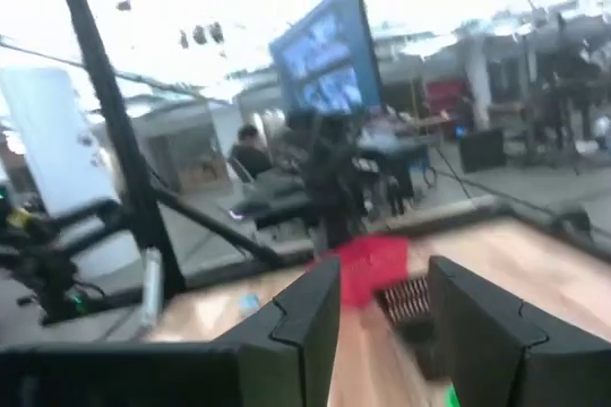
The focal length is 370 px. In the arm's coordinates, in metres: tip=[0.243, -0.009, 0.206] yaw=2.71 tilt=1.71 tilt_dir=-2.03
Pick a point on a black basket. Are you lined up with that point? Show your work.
Black basket: at (403, 300)
Spot straight below the gripper: below the image
Error right in the image ≈ 0.027 m
Error up in the image ≈ 0.354 m
Image right, in the arm's axes = (cos(yaw), sin(yaw)) = (cos(2.71), sin(2.71)) = (-0.908, 0.418)
Image up, in the arm's axes = (-sin(yaw), cos(yaw)) = (-0.418, -0.908)
Move = error right × image right + error up × image up = 0.027 × (-0.908, 0.418) + 0.354 × (-0.418, -0.908) = (-0.172, -0.310) m
Target = tip + move = (0.243, -0.009) + (-0.172, -0.310) = (0.071, -0.319) m
Distance to move = √((-0.172)² + (-0.310)²) = 0.355 m
Lined up (within 0.02 m)? 0.355 ≥ 0.02, so no
